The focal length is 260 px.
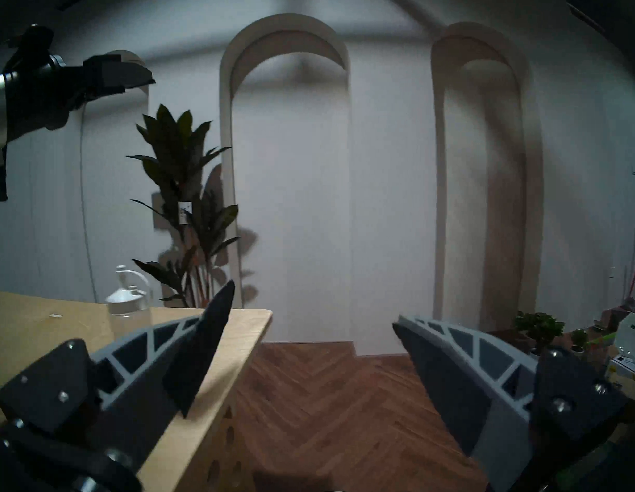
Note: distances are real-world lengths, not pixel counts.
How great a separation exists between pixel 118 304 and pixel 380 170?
146.0 cm

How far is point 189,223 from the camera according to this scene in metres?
1.404

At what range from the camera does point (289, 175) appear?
1.692 metres

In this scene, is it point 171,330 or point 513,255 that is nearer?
point 171,330

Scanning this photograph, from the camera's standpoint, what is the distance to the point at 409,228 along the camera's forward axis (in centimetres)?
153.3

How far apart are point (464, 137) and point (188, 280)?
6.651 ft

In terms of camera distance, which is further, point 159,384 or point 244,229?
point 244,229

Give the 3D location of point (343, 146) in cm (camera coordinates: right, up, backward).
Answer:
(17.4, 66.2, -165.5)

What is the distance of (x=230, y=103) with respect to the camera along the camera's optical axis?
1.620 m

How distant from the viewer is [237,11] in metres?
1.353

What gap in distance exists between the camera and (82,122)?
160.8 cm

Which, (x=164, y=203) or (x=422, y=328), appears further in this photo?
(x=164, y=203)

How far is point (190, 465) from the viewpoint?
19.5 centimetres

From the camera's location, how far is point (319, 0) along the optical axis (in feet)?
4.408

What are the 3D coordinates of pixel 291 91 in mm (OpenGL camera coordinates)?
(-174, 1033, -1609)

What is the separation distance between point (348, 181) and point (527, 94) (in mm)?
1461

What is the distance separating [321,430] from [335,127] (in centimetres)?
171.2

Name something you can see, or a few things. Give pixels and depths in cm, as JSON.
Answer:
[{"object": "translucent white squeeze bottle", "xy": [127, 306], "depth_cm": 26.6}]
